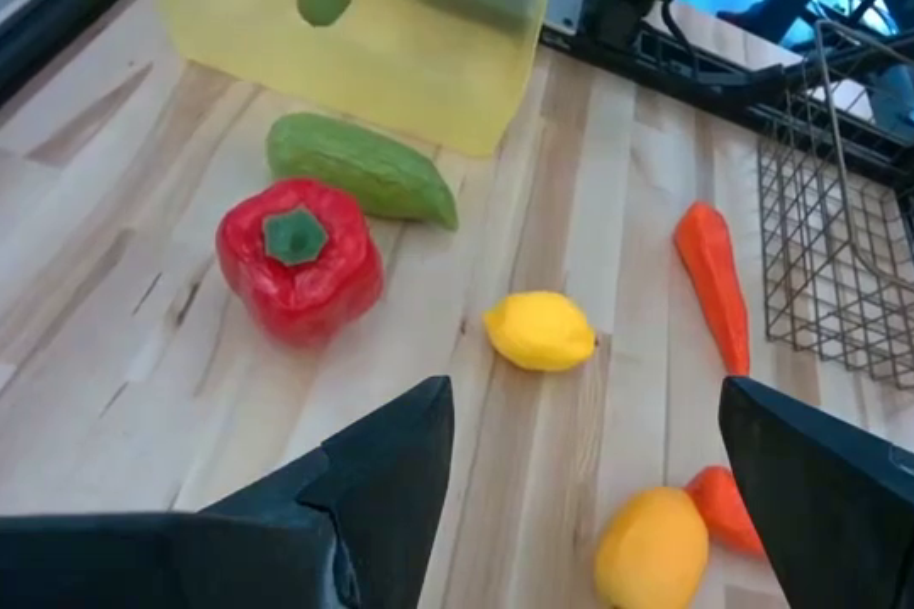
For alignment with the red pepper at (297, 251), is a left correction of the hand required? Yes
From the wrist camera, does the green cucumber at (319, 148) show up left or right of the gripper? Left
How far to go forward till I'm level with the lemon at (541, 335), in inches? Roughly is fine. 8 in
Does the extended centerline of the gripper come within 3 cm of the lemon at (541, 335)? No
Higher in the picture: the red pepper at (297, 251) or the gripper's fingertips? The red pepper at (297, 251)
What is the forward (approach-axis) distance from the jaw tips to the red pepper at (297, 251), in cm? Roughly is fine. 16 cm
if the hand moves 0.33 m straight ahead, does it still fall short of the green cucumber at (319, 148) No
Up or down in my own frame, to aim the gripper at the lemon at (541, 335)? Down
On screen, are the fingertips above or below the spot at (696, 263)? Below
